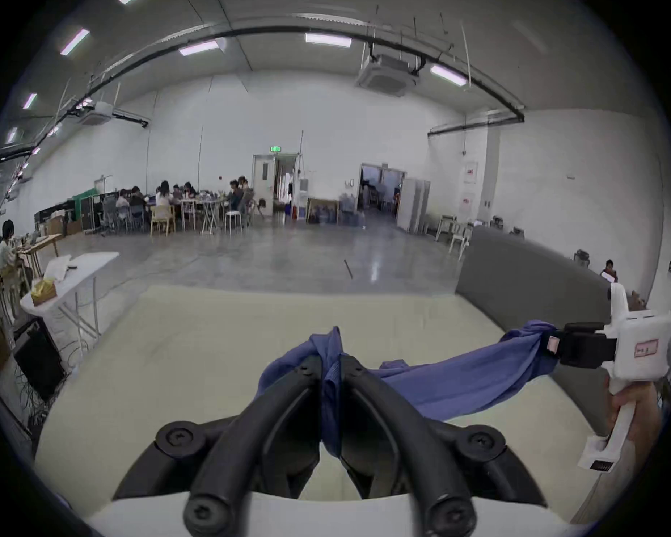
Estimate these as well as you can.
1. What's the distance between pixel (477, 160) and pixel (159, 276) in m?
9.43
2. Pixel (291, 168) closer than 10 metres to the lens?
Yes
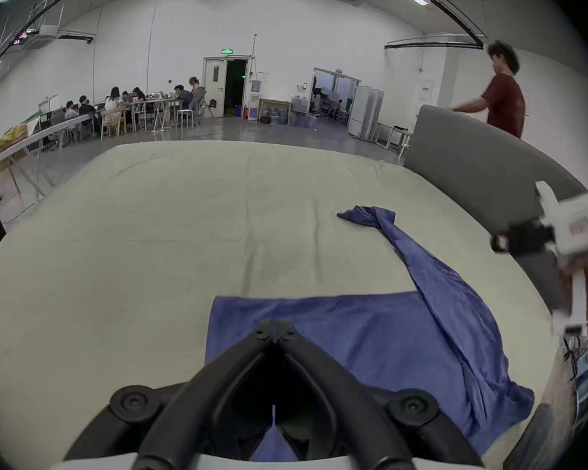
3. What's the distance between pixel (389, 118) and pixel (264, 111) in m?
4.87
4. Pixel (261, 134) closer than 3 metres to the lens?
No
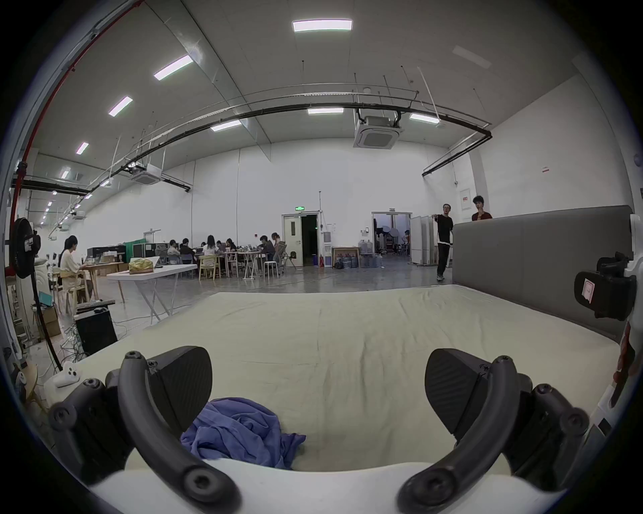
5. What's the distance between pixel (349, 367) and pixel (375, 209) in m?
7.44
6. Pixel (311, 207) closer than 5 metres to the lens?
No
